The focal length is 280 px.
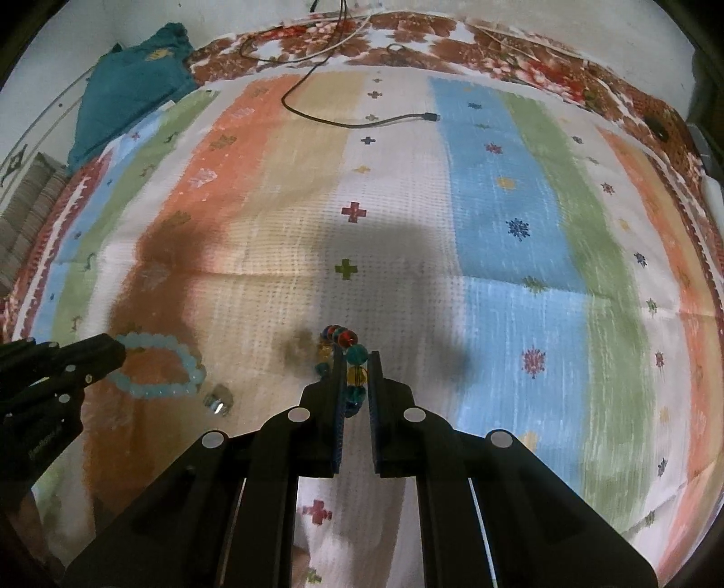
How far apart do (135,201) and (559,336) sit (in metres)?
0.479

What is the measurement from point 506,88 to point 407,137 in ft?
0.973

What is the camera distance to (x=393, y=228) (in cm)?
21.3

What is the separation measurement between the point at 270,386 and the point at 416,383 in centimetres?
9.5

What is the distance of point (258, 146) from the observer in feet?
0.908

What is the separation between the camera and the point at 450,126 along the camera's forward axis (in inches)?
10.82

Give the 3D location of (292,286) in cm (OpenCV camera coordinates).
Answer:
(-5.0, -0.7, 20.0)

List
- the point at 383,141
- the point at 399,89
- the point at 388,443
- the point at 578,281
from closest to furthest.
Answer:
the point at 388,443, the point at 578,281, the point at 383,141, the point at 399,89

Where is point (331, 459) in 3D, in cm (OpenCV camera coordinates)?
(-0.8, 4.4, 6.6)

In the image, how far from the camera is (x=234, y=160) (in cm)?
27.0

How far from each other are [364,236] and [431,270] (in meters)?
0.058

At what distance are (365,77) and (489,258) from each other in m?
0.363

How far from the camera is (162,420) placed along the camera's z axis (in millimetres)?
158

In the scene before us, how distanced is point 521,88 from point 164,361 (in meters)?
0.659

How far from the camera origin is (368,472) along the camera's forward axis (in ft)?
0.474

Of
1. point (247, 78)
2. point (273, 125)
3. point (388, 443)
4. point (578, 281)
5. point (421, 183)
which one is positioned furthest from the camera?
point (247, 78)

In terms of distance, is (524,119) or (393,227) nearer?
(393,227)

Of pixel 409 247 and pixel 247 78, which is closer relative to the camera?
pixel 409 247

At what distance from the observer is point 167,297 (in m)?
0.203

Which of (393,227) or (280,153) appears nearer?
(393,227)

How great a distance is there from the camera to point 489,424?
15.1cm

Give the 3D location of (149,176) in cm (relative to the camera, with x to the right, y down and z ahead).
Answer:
(-30.0, -16.8, 28.1)

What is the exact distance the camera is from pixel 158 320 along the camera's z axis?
0.194 m
